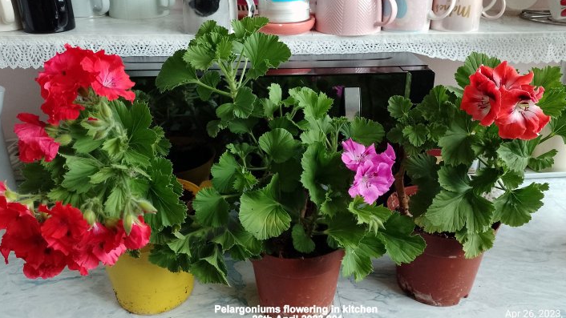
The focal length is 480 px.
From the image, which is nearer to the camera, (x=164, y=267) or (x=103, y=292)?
(x=164, y=267)

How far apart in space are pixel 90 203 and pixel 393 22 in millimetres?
672

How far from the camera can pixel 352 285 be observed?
3.01 feet

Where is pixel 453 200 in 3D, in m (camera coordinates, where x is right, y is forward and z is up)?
(0.25, 0.70, -0.06)

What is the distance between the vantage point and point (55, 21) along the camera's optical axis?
938 mm

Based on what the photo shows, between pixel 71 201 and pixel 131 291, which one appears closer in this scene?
pixel 71 201

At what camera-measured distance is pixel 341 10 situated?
91 cm

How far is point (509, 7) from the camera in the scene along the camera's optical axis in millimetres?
1072

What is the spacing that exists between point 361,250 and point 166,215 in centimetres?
28

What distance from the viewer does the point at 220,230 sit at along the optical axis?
733mm

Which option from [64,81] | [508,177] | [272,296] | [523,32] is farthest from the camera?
[523,32]

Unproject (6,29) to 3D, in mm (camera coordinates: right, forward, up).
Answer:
(-547, 960, 257)

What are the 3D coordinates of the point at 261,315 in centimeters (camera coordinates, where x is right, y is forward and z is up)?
(-4, 85, -27)

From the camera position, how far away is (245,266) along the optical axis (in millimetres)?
974

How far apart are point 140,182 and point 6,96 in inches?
34.3

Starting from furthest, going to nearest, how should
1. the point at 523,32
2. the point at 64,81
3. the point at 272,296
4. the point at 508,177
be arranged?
the point at 523,32 > the point at 272,296 > the point at 508,177 > the point at 64,81

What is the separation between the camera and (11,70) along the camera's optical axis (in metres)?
1.25

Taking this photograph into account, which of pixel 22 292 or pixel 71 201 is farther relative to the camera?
pixel 22 292

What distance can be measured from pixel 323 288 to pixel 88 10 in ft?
2.52

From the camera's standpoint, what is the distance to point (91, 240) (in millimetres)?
543

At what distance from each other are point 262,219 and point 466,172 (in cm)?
31

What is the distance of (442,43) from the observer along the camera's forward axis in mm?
949

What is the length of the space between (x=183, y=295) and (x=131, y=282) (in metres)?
0.10
